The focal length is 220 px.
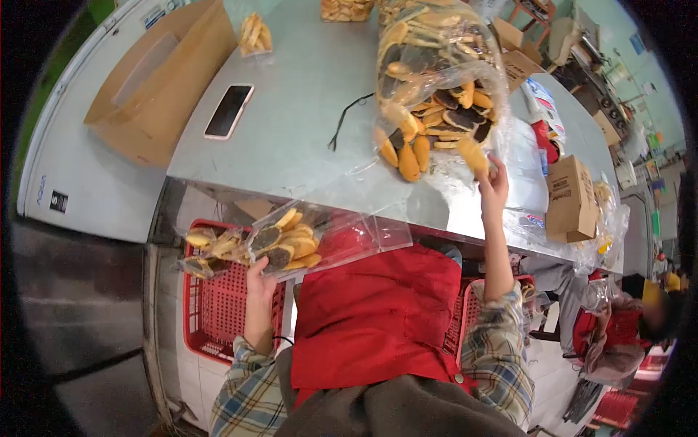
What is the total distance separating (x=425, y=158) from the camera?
1.536 ft

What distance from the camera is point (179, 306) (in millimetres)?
869

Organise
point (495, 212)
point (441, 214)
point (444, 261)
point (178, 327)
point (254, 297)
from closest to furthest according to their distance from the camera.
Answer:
point (495, 212), point (254, 297), point (441, 214), point (444, 261), point (178, 327)

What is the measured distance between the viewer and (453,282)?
1.827 feet

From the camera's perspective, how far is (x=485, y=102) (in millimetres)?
410

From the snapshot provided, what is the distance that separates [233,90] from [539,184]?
0.922m

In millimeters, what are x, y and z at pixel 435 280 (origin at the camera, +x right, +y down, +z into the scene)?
(207, 148, 529)

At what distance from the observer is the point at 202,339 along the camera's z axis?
0.755 metres

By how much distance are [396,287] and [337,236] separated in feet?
0.576

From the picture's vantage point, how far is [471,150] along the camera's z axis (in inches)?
14.74

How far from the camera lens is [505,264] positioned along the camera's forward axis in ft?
1.104

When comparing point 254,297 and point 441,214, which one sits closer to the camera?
point 254,297

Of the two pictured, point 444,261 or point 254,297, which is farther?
point 444,261

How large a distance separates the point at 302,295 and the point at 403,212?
291mm

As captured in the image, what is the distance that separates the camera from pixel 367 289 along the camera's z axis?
467 mm

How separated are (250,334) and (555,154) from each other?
97.5 centimetres

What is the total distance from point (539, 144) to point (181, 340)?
1.904m

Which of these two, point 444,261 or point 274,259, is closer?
point 274,259

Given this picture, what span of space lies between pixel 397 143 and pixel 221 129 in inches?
16.27

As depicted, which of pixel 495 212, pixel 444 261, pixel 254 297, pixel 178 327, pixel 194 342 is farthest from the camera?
pixel 178 327

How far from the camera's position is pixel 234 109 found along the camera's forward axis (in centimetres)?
44.7

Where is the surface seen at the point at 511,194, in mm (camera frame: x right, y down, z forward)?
(422, -74, 486)

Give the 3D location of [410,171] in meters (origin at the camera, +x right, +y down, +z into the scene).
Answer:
(0.118, -0.105, 0.447)
